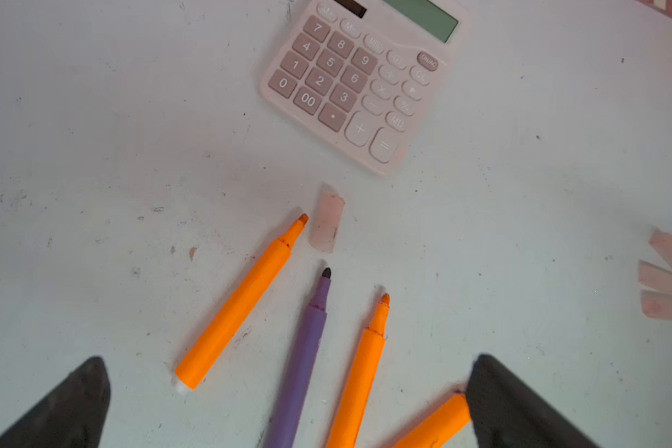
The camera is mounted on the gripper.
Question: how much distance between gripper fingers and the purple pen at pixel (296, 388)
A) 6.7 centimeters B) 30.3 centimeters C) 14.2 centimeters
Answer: C) 14.2 centimeters

